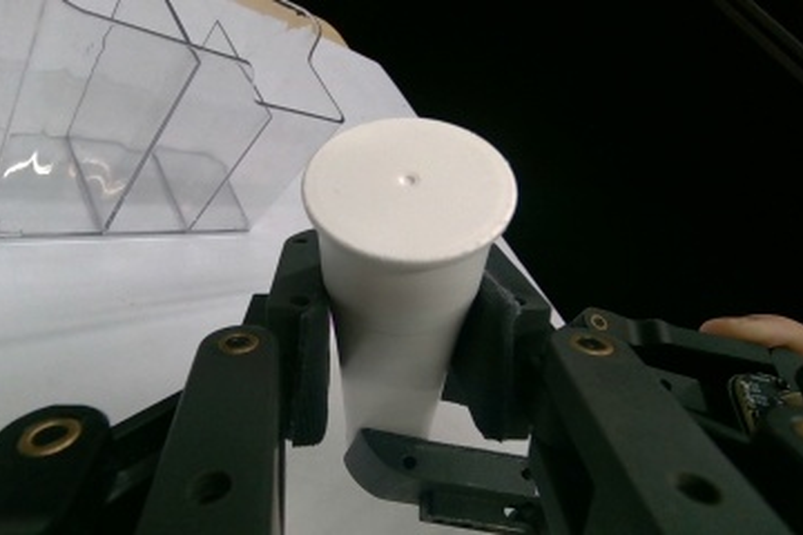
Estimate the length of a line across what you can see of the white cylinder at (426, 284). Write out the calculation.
Physical size ≈ 5.1 cm
Edge pixels: (396, 119), (443, 375)
Size in pixels = √((443 − 396)² + (375 − 119)²) = 260 px
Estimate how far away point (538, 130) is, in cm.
73.2
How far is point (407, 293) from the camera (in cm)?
7.5
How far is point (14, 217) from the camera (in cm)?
17.6
